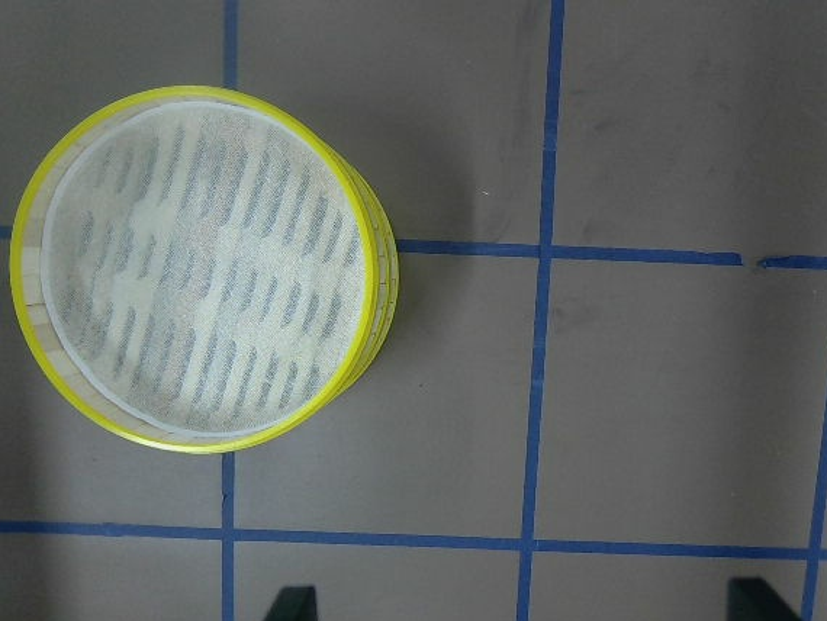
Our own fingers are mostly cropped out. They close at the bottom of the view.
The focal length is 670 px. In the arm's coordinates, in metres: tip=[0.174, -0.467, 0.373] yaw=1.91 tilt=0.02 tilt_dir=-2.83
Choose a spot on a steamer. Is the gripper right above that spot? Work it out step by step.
Steamer: pixel (203, 440)
Going straight down, the gripper lands at: (484, 385)
Error right in the image ≈ -0.180 m
Error up in the image ≈ -0.017 m
Image right, in the arm's axes = (cos(yaw), sin(yaw)) = (cos(1.91), sin(1.91)) = (-0.333, 0.943)
Image up, in the arm's axes = (-sin(yaw), cos(yaw)) = (-0.943, -0.333)
Move = error right × image right + error up × image up = -0.180 × (-0.333, 0.943) + (-0.017) × (-0.943, -0.333) = (0.076, -0.164) m
New position = tip + move = (0.174, -0.467) + (0.076, -0.164) = (0.250, -0.631) m
Distance to move = √(0.076² + (-0.164)²) = 0.181 m
Lined up (within 0.02 m)? 0.181 ≥ 0.02, so no
